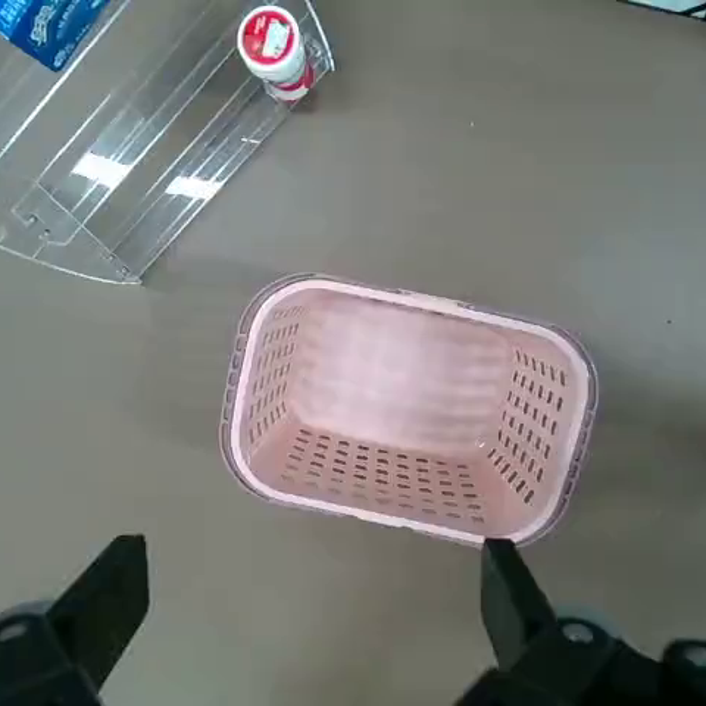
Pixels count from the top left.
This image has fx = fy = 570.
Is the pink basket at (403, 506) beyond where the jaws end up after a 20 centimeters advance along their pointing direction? yes
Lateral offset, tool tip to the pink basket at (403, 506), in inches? right by 2.1
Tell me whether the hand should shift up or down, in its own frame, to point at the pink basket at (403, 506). down
